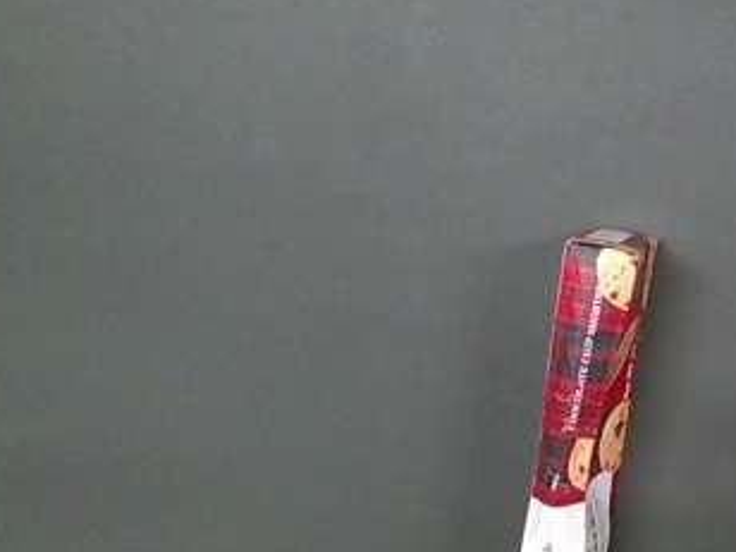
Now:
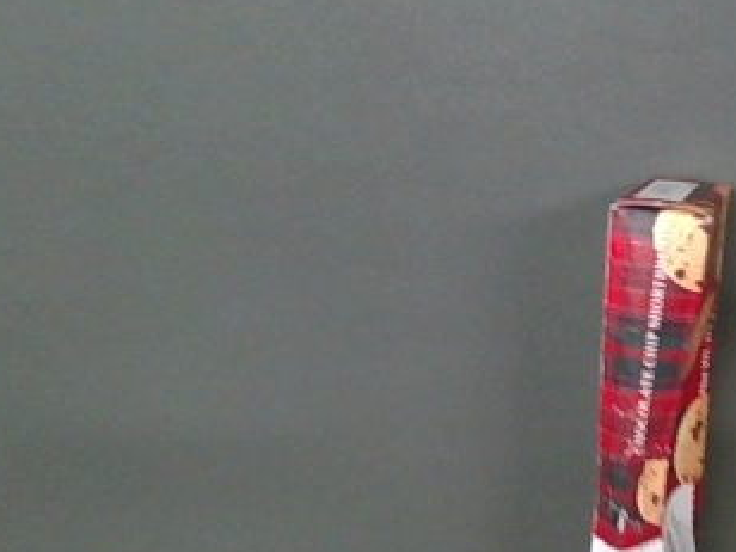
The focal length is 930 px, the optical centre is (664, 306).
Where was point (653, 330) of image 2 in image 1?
[590, 337]
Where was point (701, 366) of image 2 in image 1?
[626, 376]
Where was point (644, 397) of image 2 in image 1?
[579, 387]
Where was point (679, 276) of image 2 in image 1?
[613, 297]
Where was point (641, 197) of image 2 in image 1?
[589, 237]
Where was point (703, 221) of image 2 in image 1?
[634, 257]
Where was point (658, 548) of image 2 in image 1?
[581, 509]
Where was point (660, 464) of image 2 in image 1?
[588, 442]
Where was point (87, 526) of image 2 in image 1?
[100, 481]
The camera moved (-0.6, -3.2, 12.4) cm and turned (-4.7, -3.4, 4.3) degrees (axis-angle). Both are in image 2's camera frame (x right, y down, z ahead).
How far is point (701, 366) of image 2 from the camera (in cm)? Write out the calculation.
In image 1: (626, 376)
Lens distortion: small
Corrected for the turn = (626, 376) rotated by (4.7, 3.4, -4.3) degrees = (684, 300)
Disparity in y = 300 - 366 = -66 px
Pixels from centre = 300 - 306 = -6 px
Depth = (focal length * move down - pixels from centre * move ahead) / disparity = (930 * (-3.2) - (-6) * 12.4) / (-66) = (-2976 - (-74.4)) / (-66) = -2901.6 / (-66) = 44.0 cm
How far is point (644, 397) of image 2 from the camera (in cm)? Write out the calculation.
In image 1: (579, 387)
Lens distortion: small
Corrected for the turn = (579, 387) rotated by (4.7, 3.4, -4.3) degrees = (638, 314)
Disparity in y = 314 - 397 = -83 px
Pixels from centre = 314 - 306 = 8 px
Depth = (focal length * move down - pixels from centre * move ahead) / disparity = (930 * (-3.2) - 8 * 12.4) / (-83) = (-2976 - 99.2) / (-83) = -3075.2 / (-83) = 37.1 cm
